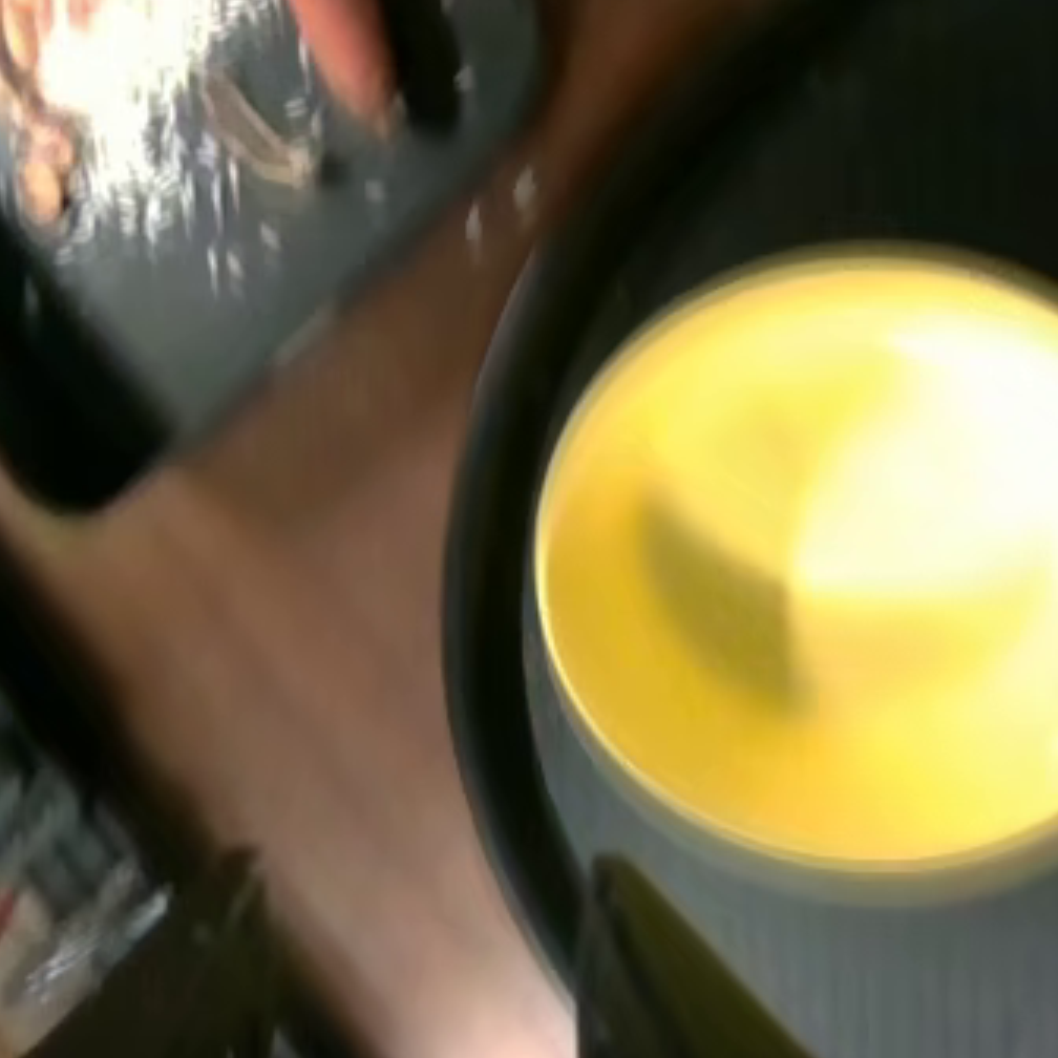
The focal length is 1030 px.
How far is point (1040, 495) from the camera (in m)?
0.210
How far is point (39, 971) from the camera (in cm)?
35.7
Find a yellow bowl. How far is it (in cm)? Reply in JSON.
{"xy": [880, 549], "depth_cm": 23.2}
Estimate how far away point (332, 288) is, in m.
0.275
